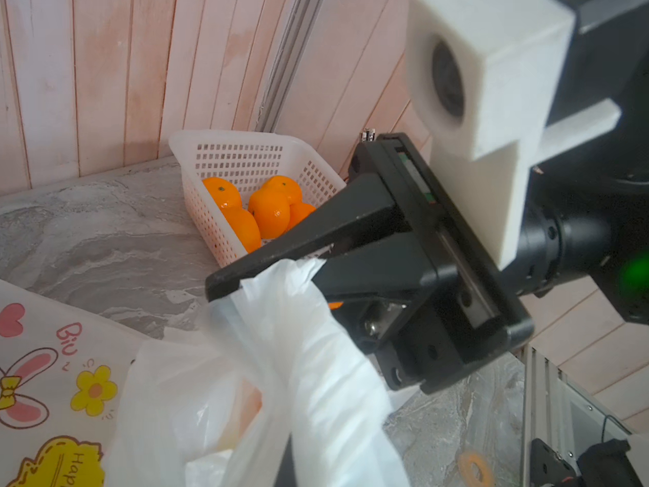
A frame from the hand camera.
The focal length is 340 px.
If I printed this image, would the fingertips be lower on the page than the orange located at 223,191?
yes

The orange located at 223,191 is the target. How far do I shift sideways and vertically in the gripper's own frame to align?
left: 13.3 centimetres, down: 7.4 centimetres

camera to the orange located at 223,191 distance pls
~49.9 centimetres

